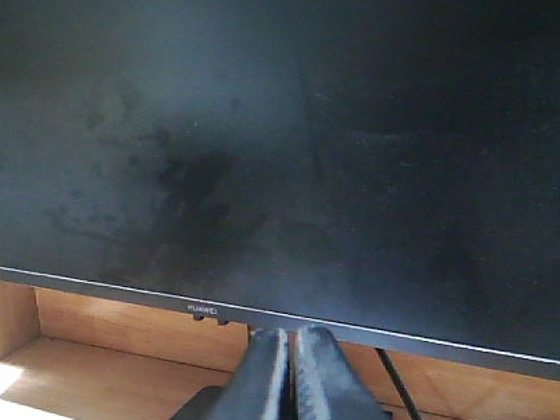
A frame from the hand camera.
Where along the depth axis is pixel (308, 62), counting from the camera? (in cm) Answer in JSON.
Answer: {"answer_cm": 42.9}
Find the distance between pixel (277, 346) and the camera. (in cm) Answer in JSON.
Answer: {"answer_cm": 10.6}
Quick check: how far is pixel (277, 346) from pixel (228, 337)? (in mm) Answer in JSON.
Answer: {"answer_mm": 629}
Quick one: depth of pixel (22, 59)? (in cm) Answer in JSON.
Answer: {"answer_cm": 52.6}
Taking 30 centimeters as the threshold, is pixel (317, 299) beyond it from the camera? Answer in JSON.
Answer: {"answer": true}
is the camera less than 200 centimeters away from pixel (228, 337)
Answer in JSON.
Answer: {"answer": true}
